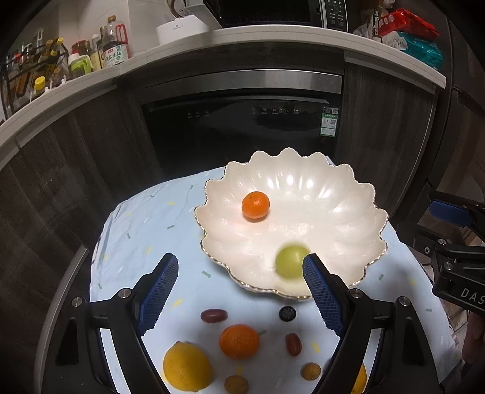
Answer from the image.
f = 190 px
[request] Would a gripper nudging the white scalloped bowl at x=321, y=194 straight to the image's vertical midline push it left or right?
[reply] left
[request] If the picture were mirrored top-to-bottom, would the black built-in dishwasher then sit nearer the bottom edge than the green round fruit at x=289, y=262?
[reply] yes
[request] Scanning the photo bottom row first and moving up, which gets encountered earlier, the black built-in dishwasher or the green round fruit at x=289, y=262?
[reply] the green round fruit
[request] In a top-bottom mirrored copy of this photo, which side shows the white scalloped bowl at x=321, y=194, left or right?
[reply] right
